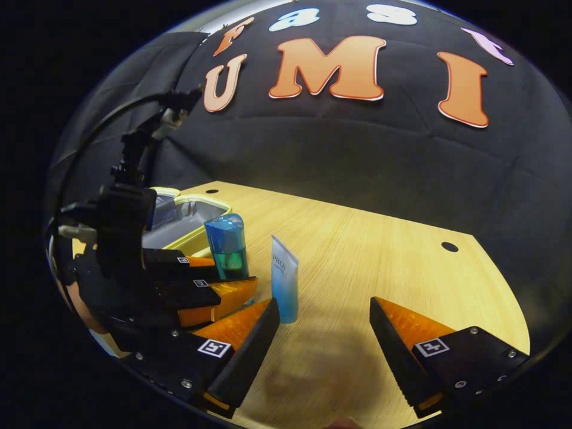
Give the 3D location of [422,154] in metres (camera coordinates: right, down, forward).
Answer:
(0.346, -0.186, 0.383)

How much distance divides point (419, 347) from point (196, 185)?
103.5cm

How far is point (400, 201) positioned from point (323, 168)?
260mm

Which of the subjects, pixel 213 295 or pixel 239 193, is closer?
pixel 213 295

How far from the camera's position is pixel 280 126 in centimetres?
55.9

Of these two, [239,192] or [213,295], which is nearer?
[213,295]

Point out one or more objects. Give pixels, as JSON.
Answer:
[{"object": "soft tube", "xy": [285, 286]}]

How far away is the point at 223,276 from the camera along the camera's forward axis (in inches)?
6.62

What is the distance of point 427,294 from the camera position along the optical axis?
22.2 centimetres

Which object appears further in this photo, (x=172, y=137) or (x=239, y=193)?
(x=172, y=137)

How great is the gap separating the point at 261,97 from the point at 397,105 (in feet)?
1.422

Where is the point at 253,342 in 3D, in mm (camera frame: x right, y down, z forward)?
(-24, 82, 86)

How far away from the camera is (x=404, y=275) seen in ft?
0.909

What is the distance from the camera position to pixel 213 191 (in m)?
0.724

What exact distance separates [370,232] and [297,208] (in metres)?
0.233

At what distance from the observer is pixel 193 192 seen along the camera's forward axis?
72.6 centimetres

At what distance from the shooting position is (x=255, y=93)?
54.2cm

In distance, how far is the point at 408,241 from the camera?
38.4 centimetres
